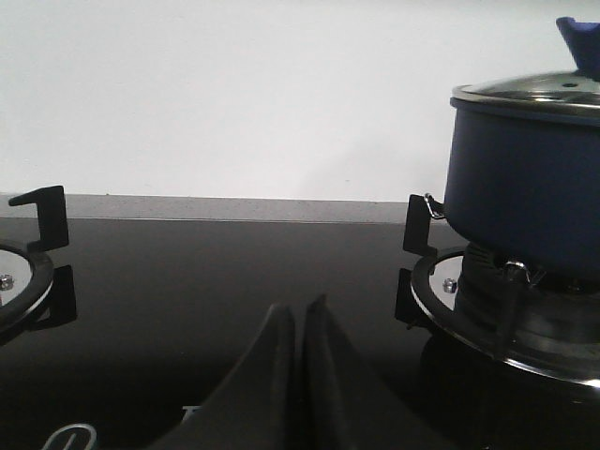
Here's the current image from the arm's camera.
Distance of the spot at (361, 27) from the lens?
I'd say 0.522 m.

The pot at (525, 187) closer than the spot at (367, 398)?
No.

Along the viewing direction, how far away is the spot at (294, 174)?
Roughly 0.571 m from the viewpoint.

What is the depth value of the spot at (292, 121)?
0.549 m from the camera.

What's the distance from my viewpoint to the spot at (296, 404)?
I'd estimate 0.088 m.

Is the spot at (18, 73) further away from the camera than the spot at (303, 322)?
Yes.

